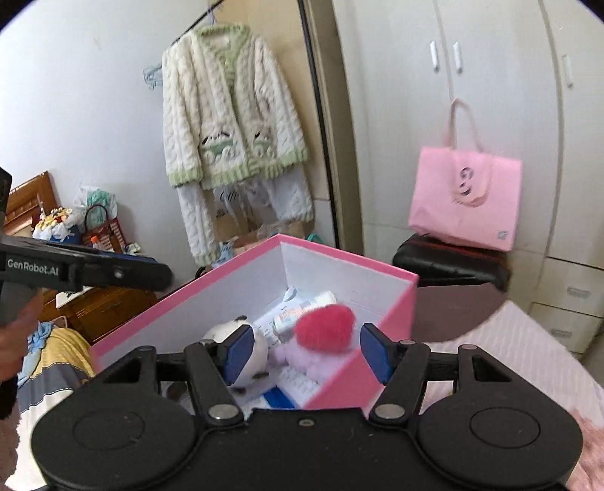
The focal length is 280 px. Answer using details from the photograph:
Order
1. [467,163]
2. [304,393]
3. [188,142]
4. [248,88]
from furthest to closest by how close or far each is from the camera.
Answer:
1. [248,88]
2. [188,142]
3. [467,163]
4. [304,393]

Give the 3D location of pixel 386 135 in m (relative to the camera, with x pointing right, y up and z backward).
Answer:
(0.266, 0.425, -0.822)

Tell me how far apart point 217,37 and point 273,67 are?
25.8 centimetres

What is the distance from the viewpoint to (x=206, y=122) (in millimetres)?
839

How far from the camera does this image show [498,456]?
3.5 centimetres

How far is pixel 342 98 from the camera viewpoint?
1.03m

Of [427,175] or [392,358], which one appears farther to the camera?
[427,175]

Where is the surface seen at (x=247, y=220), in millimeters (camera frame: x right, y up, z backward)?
(-339, 269, -1632)

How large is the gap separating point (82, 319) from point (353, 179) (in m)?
1.35

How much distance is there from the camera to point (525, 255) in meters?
0.71

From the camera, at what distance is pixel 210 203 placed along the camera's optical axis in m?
1.04

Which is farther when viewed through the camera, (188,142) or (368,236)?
(368,236)

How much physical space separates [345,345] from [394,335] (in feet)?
0.16

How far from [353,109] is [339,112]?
9.40 inches

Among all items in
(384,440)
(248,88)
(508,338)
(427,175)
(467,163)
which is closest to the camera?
(384,440)

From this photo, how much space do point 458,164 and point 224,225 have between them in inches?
47.09

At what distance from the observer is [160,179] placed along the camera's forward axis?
4.396 ft

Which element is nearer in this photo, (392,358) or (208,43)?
(392,358)

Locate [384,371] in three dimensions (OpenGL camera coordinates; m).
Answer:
(0.030, -0.040, -0.099)

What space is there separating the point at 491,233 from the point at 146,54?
173.9cm

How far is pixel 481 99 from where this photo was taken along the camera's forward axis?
58.4 centimetres

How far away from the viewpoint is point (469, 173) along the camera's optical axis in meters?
0.65

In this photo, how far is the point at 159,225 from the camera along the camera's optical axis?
1.41m
